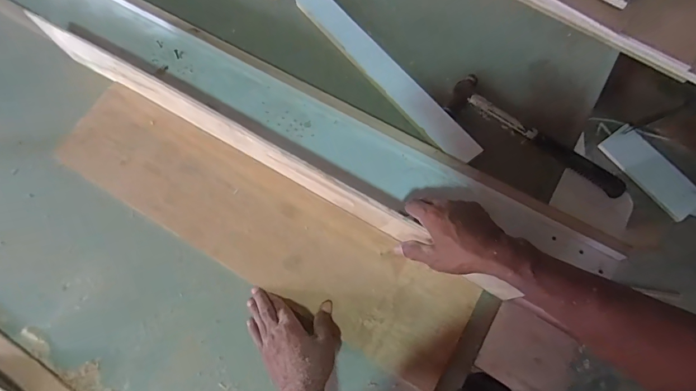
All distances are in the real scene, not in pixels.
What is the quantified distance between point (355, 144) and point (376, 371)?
1.155 feet

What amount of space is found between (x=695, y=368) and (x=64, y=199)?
2.828ft

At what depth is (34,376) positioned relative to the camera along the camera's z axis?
567 millimetres

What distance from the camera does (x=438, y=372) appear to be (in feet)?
1.793

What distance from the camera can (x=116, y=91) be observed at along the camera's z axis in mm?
733

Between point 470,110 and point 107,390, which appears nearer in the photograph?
point 107,390

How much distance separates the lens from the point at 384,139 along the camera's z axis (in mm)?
648

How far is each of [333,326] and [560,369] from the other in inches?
12.95

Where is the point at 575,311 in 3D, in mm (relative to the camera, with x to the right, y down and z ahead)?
(229, 116, 386)

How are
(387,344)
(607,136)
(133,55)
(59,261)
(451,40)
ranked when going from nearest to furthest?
(387,344) < (59,261) < (133,55) < (451,40) < (607,136)

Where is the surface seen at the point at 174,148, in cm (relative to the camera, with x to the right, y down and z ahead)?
(-29.7, -8.0, 68.2)

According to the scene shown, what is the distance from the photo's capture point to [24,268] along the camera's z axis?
626 millimetres

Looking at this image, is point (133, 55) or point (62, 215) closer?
point (62, 215)

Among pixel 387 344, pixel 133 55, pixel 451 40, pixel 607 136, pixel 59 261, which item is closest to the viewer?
pixel 387 344

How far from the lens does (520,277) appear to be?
0.396 metres

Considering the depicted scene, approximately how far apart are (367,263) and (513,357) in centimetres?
24.9

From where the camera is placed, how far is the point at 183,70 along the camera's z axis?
0.735m

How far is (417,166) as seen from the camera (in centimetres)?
63.6

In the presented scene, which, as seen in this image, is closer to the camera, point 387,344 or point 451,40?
point 387,344

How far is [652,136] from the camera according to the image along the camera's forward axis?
1574 mm

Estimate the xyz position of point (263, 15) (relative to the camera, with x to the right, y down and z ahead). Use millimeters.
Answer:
(-170, -364, 799)

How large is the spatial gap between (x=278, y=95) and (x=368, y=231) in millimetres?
293

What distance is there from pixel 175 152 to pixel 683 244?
1702 millimetres
